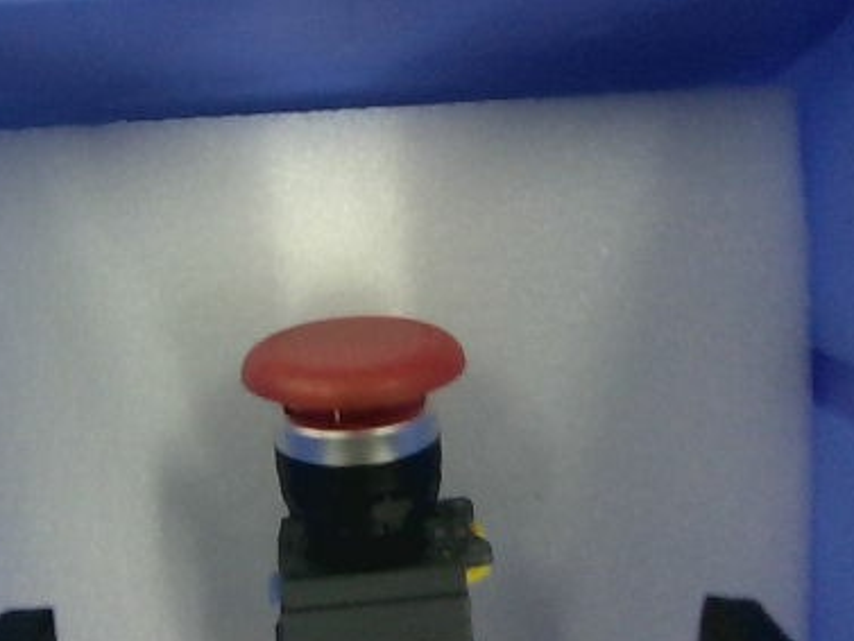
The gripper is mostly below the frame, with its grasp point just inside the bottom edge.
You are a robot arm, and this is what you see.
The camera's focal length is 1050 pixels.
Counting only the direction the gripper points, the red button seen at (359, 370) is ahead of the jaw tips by 2.4cm.
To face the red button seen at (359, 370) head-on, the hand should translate 0.1cm left and 3.6cm up.
